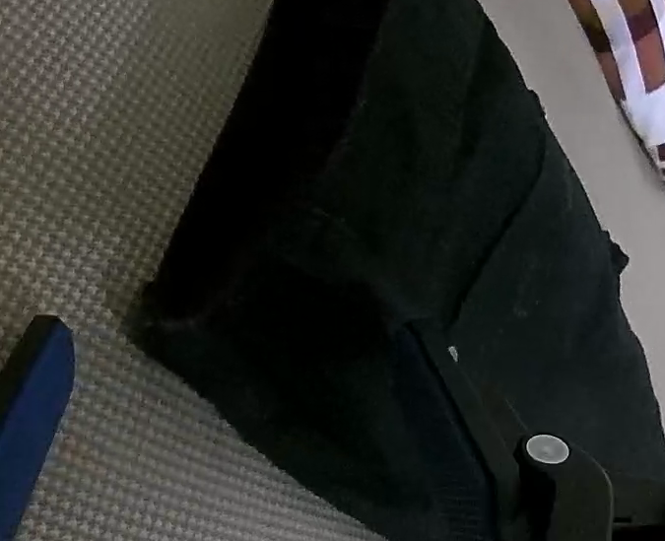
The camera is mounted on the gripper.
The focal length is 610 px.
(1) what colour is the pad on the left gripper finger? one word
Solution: Blue
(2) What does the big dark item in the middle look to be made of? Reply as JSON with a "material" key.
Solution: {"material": "fabric"}
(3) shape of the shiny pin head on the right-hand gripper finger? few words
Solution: round, like a flat disc
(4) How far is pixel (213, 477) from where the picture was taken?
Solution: 15.6 centimetres
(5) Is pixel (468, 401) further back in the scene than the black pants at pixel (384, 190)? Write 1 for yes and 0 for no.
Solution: 0
